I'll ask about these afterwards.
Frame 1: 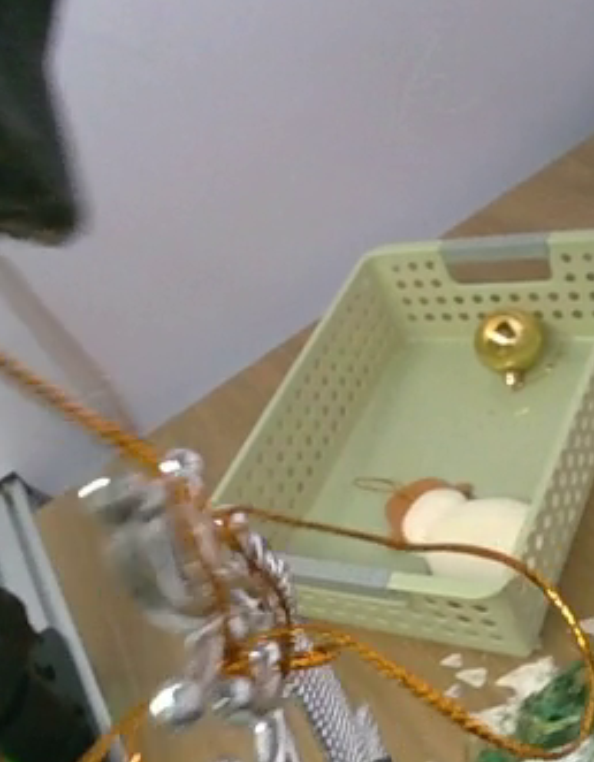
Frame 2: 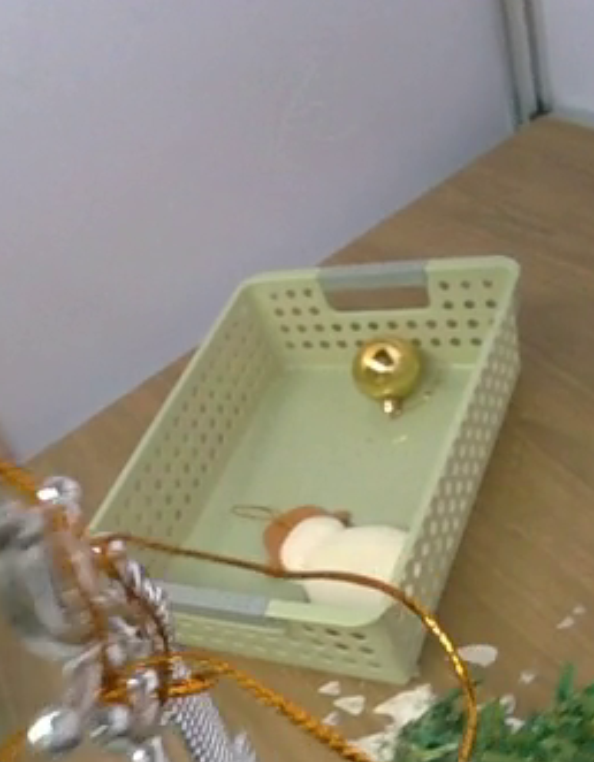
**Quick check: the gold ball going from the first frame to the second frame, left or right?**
left

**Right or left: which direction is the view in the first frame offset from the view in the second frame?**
left

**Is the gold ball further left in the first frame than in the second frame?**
no

